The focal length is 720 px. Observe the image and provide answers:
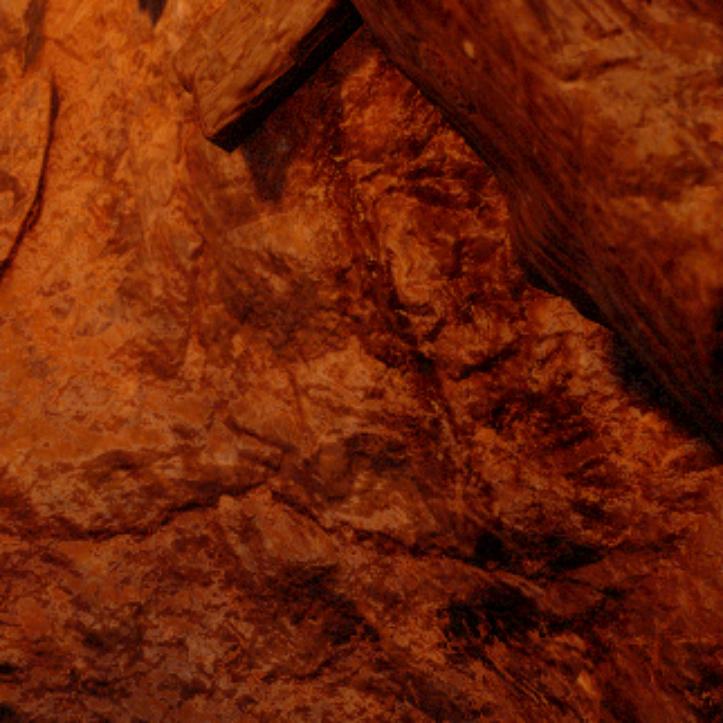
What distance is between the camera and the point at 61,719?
1.85 m

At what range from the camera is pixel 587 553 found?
1140 millimetres

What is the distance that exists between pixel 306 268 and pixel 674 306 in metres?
0.89

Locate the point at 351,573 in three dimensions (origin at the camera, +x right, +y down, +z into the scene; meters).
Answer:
(-0.03, 0.46, 1.57)

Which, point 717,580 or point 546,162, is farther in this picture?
point 717,580

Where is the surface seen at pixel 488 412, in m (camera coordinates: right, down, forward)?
(0.21, 0.09, 1.26)

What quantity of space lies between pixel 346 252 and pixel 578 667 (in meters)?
0.83

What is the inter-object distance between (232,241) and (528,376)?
784 mm

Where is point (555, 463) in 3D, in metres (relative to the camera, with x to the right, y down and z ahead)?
(0.30, 0.16, 1.17)

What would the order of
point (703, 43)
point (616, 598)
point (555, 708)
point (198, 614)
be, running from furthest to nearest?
point (198, 614) → point (555, 708) → point (616, 598) → point (703, 43)

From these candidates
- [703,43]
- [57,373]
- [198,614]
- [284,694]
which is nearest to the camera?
[703,43]

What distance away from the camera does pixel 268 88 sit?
139 cm

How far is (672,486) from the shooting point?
3.46 feet

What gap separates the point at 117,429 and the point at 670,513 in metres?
1.34

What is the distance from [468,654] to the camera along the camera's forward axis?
56.1 inches

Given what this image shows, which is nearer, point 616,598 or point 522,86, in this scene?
point 522,86

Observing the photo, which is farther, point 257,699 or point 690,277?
point 257,699

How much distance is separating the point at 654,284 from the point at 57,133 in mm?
1986

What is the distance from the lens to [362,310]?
4.62 ft

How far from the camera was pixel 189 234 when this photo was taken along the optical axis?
1.80 metres

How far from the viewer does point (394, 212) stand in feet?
4.39

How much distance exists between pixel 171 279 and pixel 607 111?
1.31 meters

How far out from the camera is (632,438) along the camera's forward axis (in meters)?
1.09
